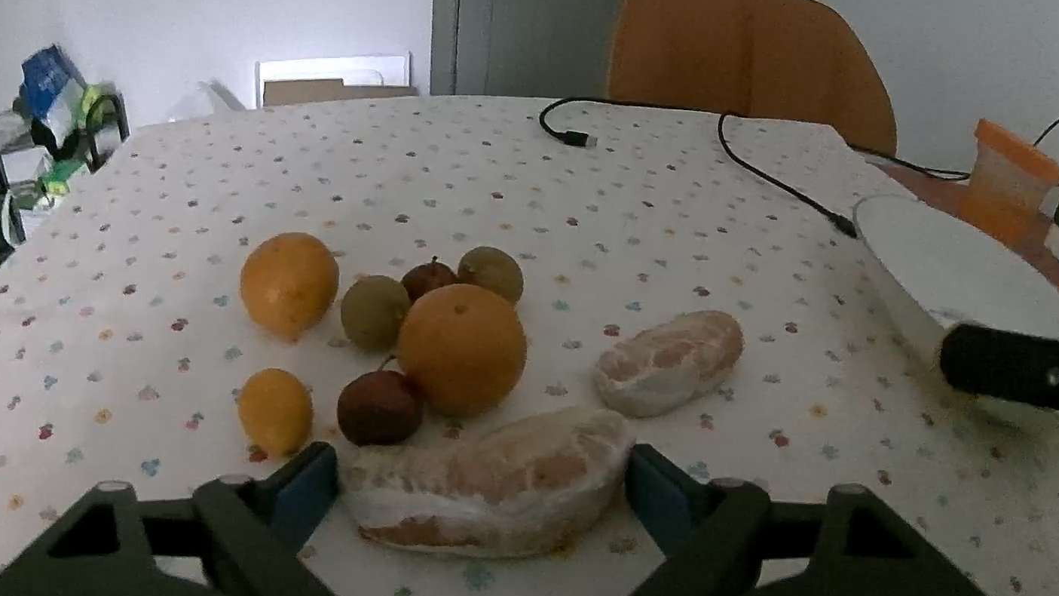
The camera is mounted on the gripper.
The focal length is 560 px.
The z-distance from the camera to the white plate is 26.9cm.
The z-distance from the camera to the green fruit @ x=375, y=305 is 19.6cm.
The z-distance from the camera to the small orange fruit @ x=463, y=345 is 16.5cm.
